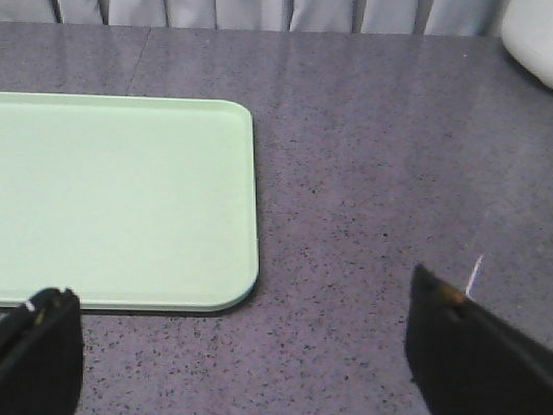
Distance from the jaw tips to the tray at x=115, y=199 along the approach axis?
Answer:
approx. 28.4 cm
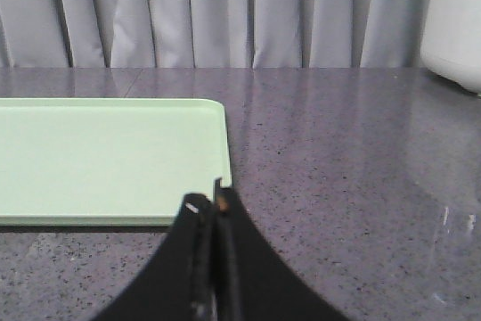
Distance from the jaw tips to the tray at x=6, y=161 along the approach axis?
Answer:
approx. 26.0 cm
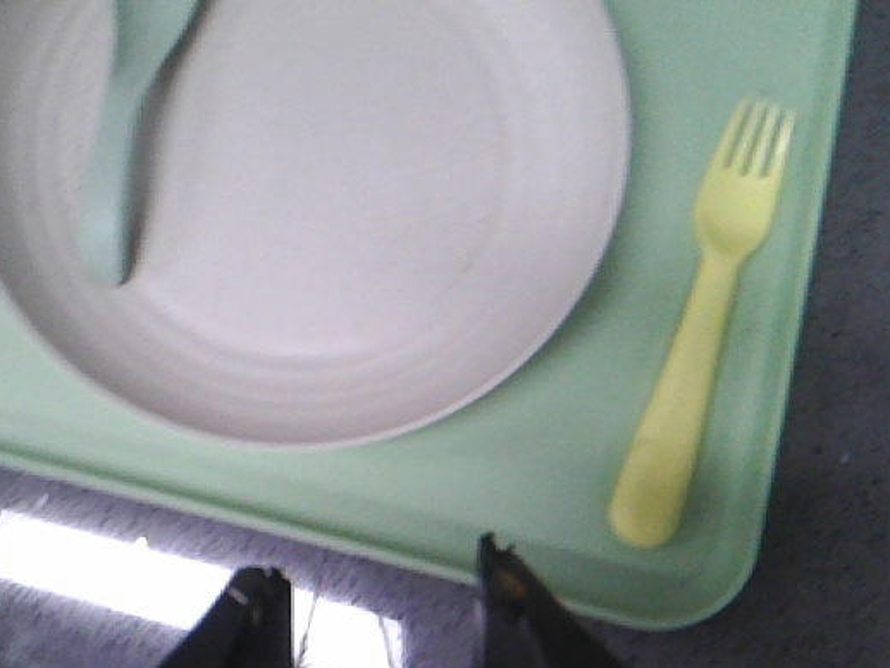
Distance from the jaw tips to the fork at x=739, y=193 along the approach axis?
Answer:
approx. 20.6 cm
